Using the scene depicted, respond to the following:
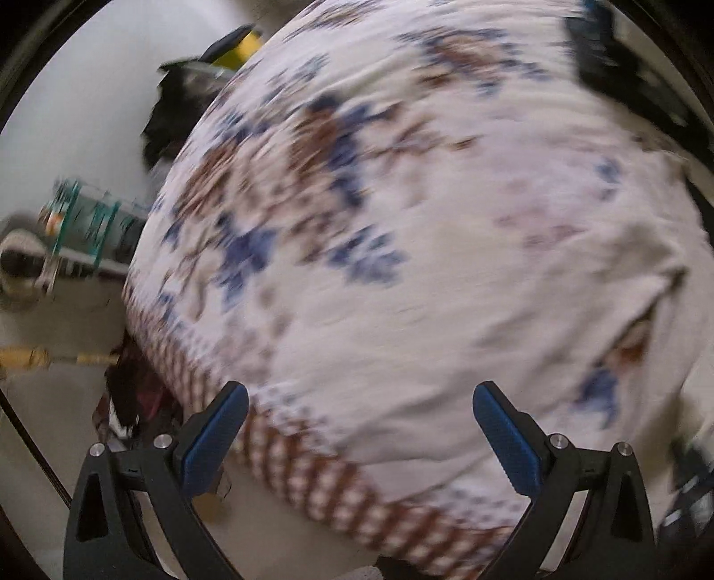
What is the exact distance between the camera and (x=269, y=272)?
0.273 metres

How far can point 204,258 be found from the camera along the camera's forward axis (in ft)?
1.055

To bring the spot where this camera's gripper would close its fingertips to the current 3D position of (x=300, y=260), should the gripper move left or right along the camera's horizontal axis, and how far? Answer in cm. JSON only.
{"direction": "left", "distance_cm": 5.1}

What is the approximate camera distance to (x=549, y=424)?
15.0cm

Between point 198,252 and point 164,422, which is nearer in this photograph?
point 198,252

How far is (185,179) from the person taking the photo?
0.402m

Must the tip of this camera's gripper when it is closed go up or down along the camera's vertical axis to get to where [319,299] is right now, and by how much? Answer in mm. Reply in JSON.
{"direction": "up", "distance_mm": 36}

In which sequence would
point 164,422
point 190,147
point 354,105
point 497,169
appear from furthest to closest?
point 164,422 → point 190,147 → point 354,105 → point 497,169

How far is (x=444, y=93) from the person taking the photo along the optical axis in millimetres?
238

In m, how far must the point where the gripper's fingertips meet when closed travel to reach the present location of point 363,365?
0.086

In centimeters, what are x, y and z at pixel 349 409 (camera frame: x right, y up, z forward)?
(-0.2, -8.8, 20.9)

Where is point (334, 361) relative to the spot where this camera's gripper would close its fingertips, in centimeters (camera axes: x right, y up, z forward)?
(-1.4, -1.7, 9.4)

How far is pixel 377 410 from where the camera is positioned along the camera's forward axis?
20.0 centimetres

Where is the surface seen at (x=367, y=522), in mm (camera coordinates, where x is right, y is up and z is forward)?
(13, -200, 185)

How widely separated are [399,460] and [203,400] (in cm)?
23.5

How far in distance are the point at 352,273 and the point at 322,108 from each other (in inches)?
9.46

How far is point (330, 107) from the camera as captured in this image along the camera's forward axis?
289mm

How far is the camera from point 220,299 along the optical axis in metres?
0.295

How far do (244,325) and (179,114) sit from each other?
1.207 meters

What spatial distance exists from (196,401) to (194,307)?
0.398 feet

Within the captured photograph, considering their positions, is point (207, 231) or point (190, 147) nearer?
point (207, 231)

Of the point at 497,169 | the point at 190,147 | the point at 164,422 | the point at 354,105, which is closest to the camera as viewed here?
the point at 497,169

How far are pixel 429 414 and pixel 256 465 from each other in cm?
18.8

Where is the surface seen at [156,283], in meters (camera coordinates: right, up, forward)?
(-0.329, 0.028, 0.373)

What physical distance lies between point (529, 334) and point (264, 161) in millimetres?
350

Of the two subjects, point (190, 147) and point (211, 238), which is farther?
point (190, 147)

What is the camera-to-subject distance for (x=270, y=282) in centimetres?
27.0
